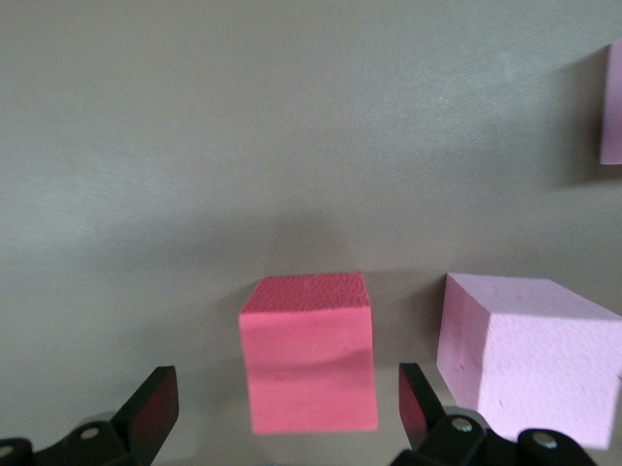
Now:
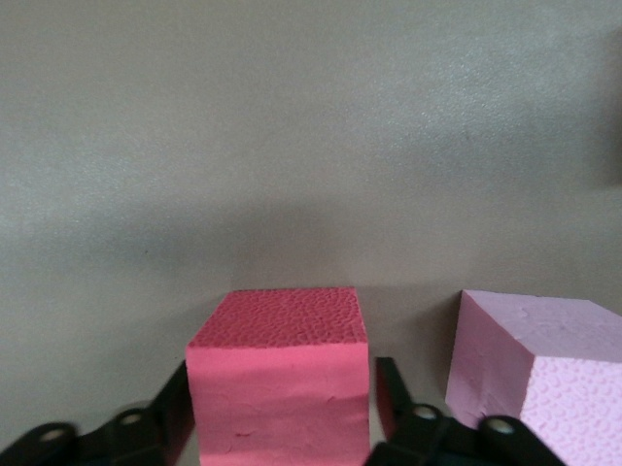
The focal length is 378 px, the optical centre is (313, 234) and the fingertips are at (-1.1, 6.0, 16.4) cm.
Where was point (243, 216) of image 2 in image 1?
[272, 219]
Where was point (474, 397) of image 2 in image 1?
[456, 354]
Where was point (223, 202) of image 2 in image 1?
[256, 207]
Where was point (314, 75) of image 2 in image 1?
[326, 107]
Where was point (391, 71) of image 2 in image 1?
[385, 103]
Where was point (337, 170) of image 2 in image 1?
[345, 181]
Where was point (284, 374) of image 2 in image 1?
[310, 330]
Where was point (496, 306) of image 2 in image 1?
[471, 283]
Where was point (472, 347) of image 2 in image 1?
[454, 316]
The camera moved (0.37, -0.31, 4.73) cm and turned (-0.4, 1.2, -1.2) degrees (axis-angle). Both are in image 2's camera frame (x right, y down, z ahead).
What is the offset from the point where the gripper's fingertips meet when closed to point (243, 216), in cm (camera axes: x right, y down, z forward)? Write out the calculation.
Same point in image 1: (272, 219)
Lens distortion: small
Without the rotation = (272, 219) rotated by (0.4, -1.2, 1.2) degrees = (264, 215)
Shift in x = 264 - 243 = 21 px
Pixels from centre = 264 - 313 = -49 px
Depth = (focal length · move right - pixels from centre · move ahead) / shift = (378 · 0.37 - (-49) · 4.73) / 21 = (139.86 - (-231.77)) / 21 = 371.63 / 21 = 17.7 cm
Right of the camera = (x - centre x) · depth / focal length = (243 - 313) · 17.7 / 378 = -3.3 cm
Down from the camera = (y - centre y) · depth / focal length = (216 - 234) · 17.7 / 378 = -0.8 cm
Offset = (right, down, depth) - fingertips = (-3.3, -0.8, 17.7) - (-1.1, 6.0, 16.4) = (-2.2, -6.8, 1.3) cm
Is that point where the fingertips would close? no
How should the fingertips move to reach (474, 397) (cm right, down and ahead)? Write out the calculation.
Same point in image 1: (456, 354)
Lens distortion: small
Without the rotation = (456, 354) rotated by (0.4, -1.2, 1.2) degrees = (444, 353)
Shift in y = 353 - 397 = -44 px
Pixels from centre = 353 - 234 = 119 px
Depth = (focal length · move down - pixels from centre · move ahead) / shift = (378 · (-0.31) - 119 · 4.73) / (-44) = (-117.18 - 562.87) / (-44) = -680.05 / (-44) = 15.5 cm
Right of the camera ≈ 6.7 cm
Down from the camera ≈ 6.8 cm
Offset = (right, down, depth) - fingertips = (6.7, 6.8, 15.5) - (-1.1, 6.0, 16.4) = (7.8, 0.8, -0.9) cm
Is that point where the fingertips would close? no
